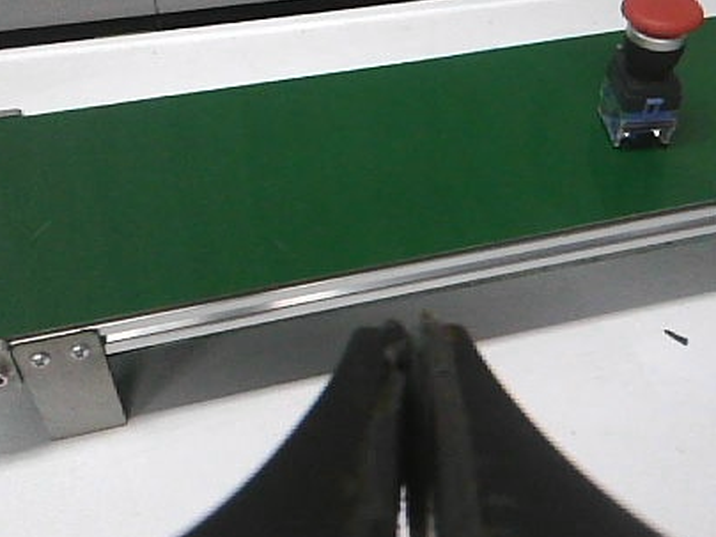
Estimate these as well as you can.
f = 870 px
| the surface at (585,181) distance to camera (centimeters) | 41.9 |
| the surface at (48,380) distance to camera (centimeters) | 37.9 |
| the surface at (307,275) distance to camera (centimeters) | 38.3 |
| the surface at (507,77) distance to camera (centimeters) | 47.9 |
| the surface at (674,34) distance to camera (centimeters) | 38.3 |
